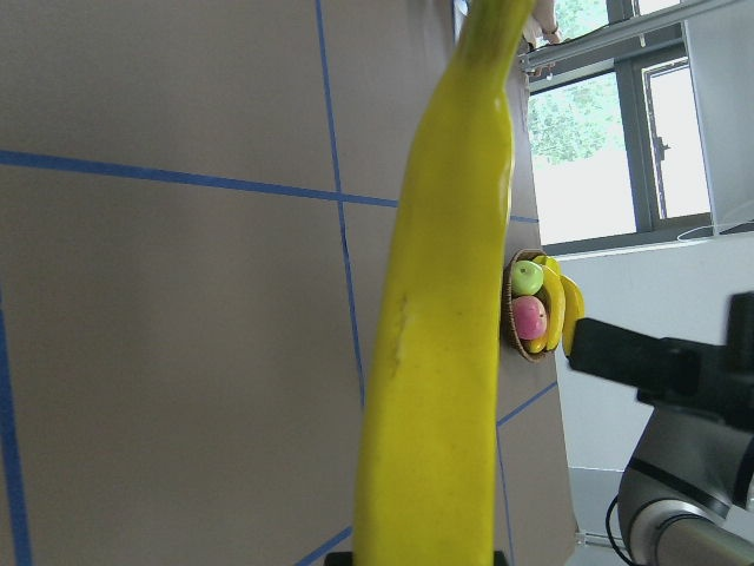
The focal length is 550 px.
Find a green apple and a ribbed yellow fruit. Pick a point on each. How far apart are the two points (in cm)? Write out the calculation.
Green apple: pixel (527, 276), depth: about 107.1 cm
Ribbed yellow fruit: pixel (467, 123), depth: about 16.7 cm
Offset in the image plane: about 26.9 cm
Depth offset = 107.1 - 16.7 = 90.4 cm
Total distance = sqrt(offset in the image plane^2 + depth offset^2) = sqrt(26.9^2 + 90.4^2) = 94.3 cm
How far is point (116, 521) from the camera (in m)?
0.419
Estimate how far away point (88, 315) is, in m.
0.416
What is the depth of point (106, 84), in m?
0.444
